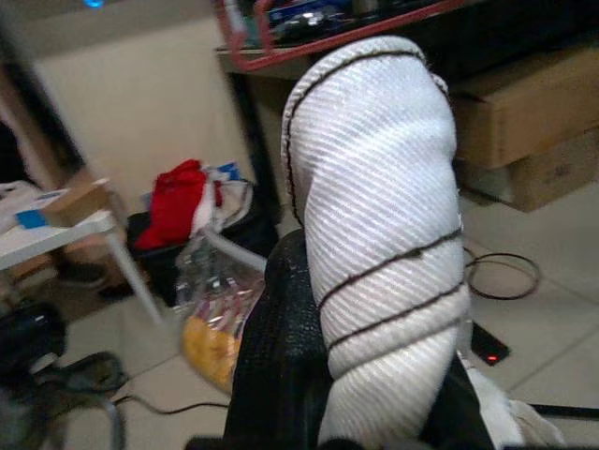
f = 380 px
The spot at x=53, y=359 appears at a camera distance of 0.888 meters.
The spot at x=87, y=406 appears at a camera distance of 1.016 meters.
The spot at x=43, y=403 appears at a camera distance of 0.916 meters.
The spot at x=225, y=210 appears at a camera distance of 1.272 meters.
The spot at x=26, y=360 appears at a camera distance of 0.856 meters.
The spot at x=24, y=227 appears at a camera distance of 1.061 meters.
